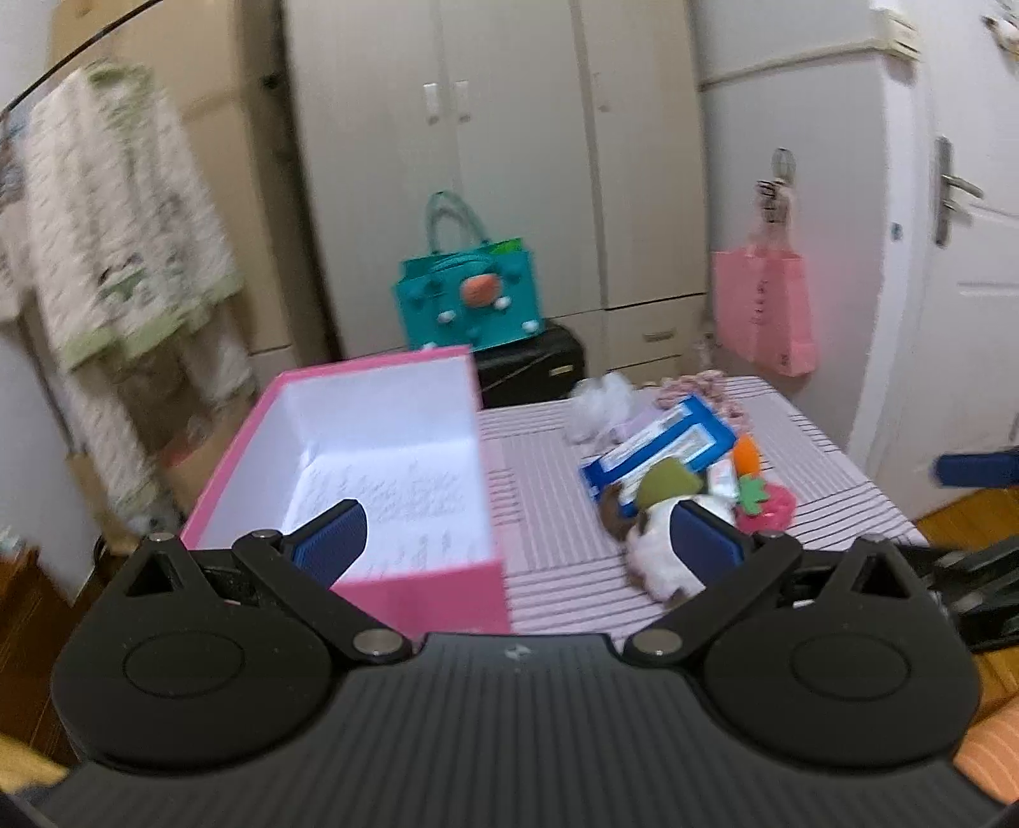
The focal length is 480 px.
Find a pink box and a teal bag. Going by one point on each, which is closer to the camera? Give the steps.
Pink box: at (383, 432), depth: about 48.7 cm
Teal bag: at (430, 292), depth: about 94.5 cm
Comparison: 48.7 < 94.5
Closer to the camera: pink box
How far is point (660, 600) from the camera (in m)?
0.298
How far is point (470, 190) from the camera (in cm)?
105.3
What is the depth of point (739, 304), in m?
1.056
